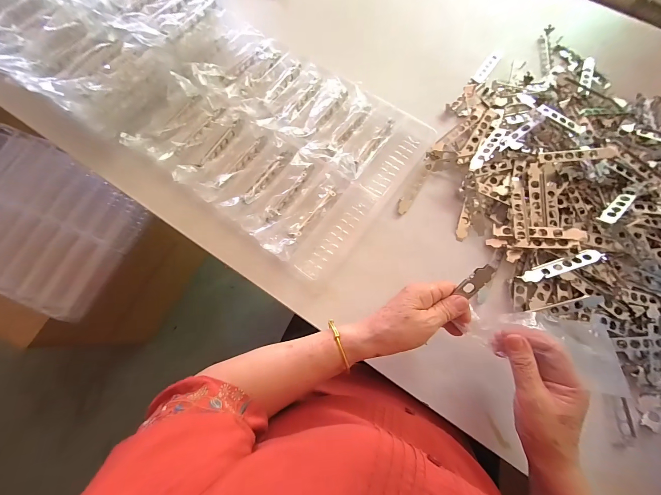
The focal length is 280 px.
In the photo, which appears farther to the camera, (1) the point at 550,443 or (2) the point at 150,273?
(2) the point at 150,273

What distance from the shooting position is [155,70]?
46.8cm

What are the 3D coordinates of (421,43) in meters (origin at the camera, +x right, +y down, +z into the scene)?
(0.214, -0.481, 0.664)

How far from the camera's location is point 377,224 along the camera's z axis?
0.462 metres

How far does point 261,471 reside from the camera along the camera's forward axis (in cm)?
19.4

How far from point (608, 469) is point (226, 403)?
1.664 ft

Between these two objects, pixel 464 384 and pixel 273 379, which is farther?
pixel 464 384

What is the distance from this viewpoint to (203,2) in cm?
49.2

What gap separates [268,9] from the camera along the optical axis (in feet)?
2.118

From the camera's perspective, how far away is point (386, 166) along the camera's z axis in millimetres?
498

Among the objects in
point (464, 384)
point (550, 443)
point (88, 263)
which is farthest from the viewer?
point (88, 263)

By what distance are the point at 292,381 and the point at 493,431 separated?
0.289 meters

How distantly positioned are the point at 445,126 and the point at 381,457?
52.3 centimetres

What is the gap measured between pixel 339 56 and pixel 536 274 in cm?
68.9

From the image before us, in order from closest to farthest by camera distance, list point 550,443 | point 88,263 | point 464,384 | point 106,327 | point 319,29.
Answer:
1. point 550,443
2. point 464,384
3. point 88,263
4. point 319,29
5. point 106,327

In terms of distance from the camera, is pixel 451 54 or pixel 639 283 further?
pixel 451 54

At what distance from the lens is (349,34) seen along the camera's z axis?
706 mm

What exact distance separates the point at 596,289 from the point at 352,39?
2.427ft

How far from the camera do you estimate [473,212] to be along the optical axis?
47.0cm

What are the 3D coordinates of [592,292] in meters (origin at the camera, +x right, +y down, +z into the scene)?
(0.379, 0.065, 0.408)

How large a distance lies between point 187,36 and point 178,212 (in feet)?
1.027

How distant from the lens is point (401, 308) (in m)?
0.316

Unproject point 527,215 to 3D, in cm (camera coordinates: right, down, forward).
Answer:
(31.2, -5.1, 44.5)
